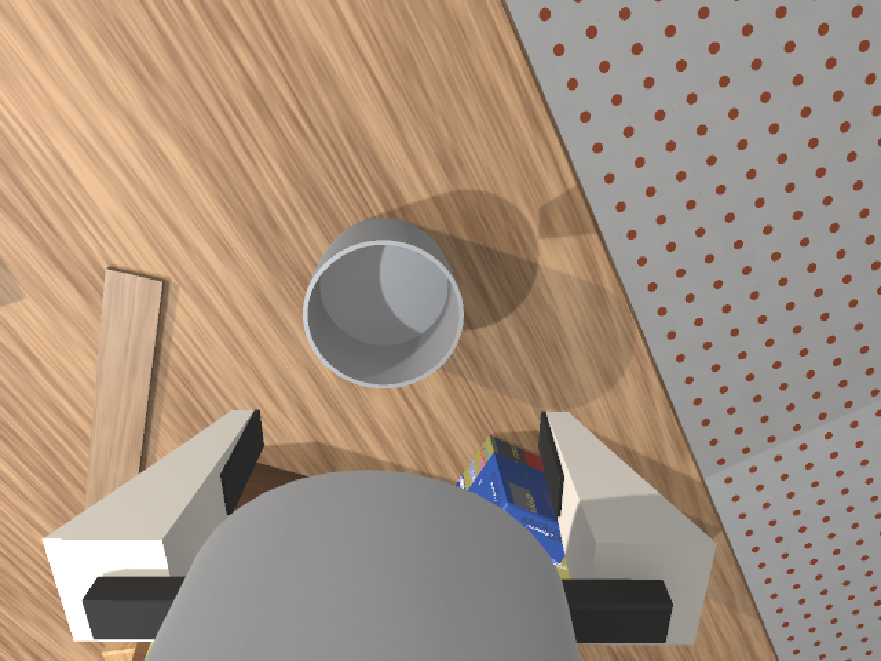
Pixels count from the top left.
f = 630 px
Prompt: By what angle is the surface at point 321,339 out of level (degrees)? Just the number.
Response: 88

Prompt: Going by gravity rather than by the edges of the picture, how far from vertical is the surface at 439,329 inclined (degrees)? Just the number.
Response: 4

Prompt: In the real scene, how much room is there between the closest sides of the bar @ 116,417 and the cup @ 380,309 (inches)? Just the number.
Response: 2

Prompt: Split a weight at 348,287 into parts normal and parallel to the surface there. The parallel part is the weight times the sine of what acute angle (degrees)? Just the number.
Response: 0

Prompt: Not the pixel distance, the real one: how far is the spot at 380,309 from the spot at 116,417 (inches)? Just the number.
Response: 5

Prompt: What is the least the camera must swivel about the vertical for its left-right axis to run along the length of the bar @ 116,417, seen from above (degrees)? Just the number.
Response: 74

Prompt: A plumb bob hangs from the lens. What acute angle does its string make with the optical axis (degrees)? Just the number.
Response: 24

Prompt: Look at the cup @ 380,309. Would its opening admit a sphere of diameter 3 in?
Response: Nope

